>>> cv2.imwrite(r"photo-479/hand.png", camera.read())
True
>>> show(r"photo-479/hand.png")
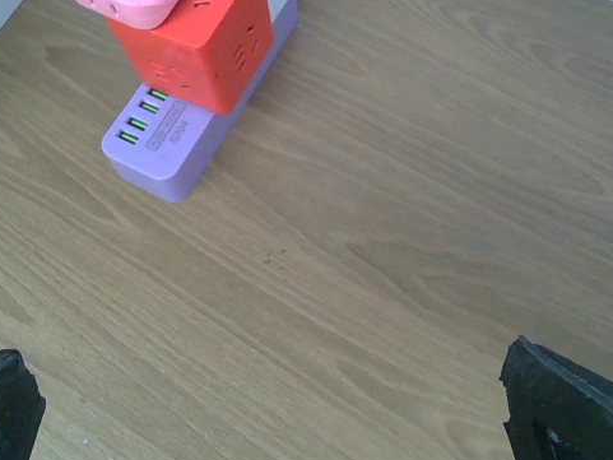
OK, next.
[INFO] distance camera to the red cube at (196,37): 0.214 metres
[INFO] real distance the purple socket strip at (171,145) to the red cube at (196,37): 0.068 metres
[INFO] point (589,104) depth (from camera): 0.310 metres
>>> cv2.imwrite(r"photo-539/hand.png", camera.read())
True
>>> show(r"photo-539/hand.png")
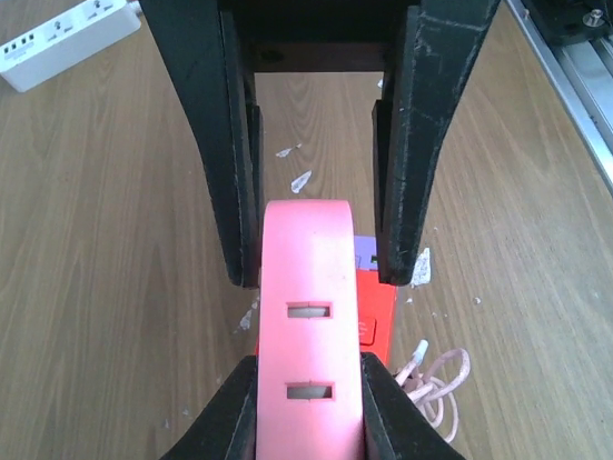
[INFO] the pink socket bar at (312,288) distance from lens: 0.075 metres
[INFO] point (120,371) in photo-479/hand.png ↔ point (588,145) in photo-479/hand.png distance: 0.292 metres
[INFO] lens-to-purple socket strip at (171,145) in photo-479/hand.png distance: 0.264 metres
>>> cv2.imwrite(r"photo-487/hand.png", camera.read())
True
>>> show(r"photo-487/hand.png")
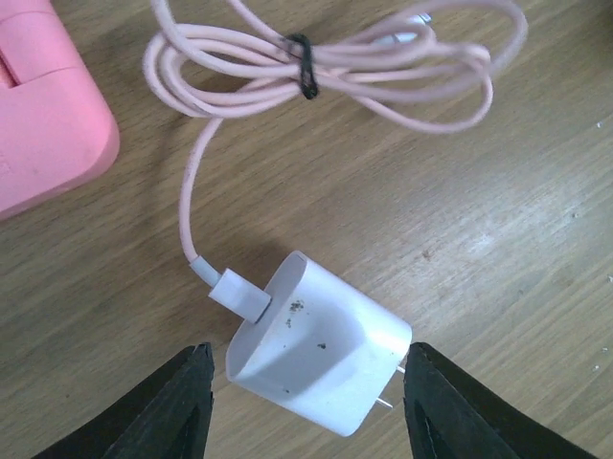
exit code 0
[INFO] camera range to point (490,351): 0.154 metres
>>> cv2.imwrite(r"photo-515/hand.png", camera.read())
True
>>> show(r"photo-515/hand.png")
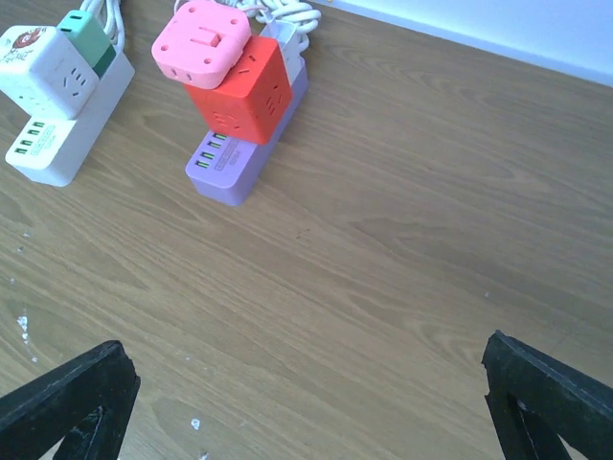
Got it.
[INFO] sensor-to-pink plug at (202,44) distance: 0.264 metres
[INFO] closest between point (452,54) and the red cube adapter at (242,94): The red cube adapter at (242,94)
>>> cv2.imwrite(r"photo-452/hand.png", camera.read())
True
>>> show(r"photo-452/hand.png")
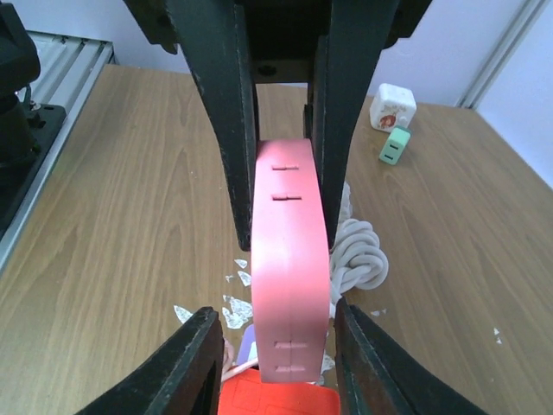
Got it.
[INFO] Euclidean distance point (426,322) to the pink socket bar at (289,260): 0.297 metres
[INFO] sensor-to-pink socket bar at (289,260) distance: 0.075 metres
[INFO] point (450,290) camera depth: 0.350 metres
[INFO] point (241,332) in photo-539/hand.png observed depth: 0.302 metres
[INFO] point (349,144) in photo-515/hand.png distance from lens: 0.351 metres
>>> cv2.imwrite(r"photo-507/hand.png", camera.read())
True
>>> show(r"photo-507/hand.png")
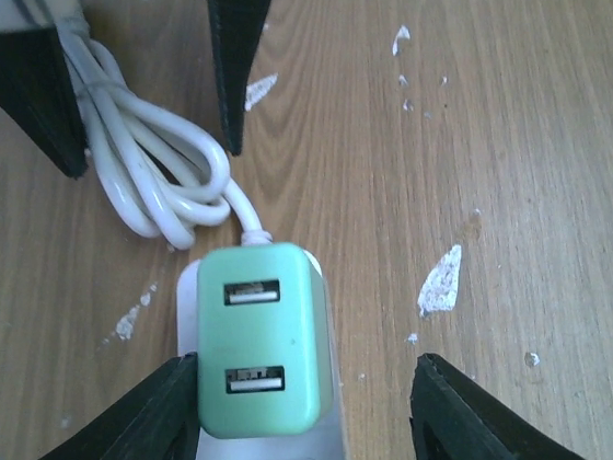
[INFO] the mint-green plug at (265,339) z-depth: 0.089 metres
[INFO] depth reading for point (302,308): 0.090 metres
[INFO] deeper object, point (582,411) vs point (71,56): Point (71,56)
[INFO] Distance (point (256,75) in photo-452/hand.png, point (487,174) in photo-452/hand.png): 0.512 metres
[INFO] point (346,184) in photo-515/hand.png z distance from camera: 0.333 metres
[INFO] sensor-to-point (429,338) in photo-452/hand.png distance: 0.307 metres
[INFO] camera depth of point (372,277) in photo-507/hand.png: 0.166 metres
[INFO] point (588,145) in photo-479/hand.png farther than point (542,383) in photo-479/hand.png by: 0.215 metres
